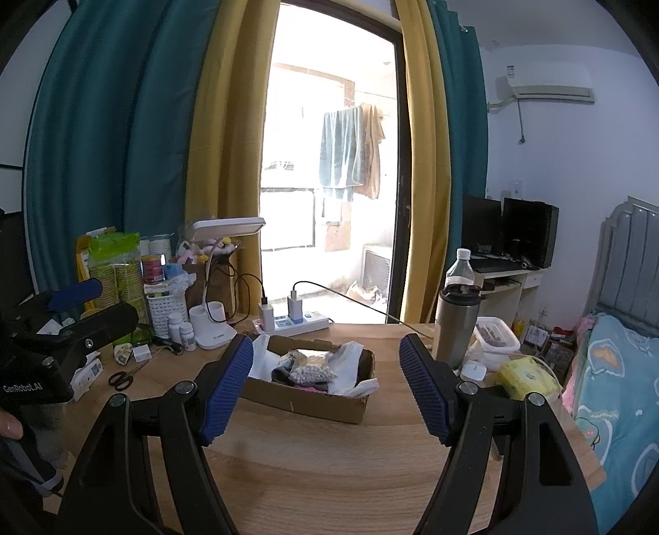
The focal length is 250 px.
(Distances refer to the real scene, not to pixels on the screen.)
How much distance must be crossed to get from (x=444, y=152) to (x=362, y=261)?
1543mm

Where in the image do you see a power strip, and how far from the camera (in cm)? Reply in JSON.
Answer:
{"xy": [288, 324], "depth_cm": 60.8}

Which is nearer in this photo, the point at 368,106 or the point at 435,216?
the point at 435,216

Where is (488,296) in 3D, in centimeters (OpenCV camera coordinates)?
(94.5, 15.5, 124.6)

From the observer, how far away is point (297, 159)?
195.7 centimetres

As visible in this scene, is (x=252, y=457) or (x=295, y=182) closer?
(x=252, y=457)

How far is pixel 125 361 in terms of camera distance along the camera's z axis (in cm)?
40.1

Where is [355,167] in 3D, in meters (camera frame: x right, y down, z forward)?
(0.212, -0.719, 1.691)

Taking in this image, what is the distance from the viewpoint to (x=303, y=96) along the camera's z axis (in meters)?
1.691

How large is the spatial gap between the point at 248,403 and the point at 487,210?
69.83 inches

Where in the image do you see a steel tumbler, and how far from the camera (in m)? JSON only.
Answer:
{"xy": [455, 323], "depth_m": 0.422}

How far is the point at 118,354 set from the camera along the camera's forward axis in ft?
1.306

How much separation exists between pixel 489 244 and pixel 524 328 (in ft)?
2.540

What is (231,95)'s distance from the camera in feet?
1.963

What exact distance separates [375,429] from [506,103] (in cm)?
250.1

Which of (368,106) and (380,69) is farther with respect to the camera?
(380,69)

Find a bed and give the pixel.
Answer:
(618,371)

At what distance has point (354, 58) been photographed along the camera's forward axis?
5.698ft

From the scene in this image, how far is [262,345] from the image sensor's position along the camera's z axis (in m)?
0.412

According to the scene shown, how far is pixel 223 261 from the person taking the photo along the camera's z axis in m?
0.609
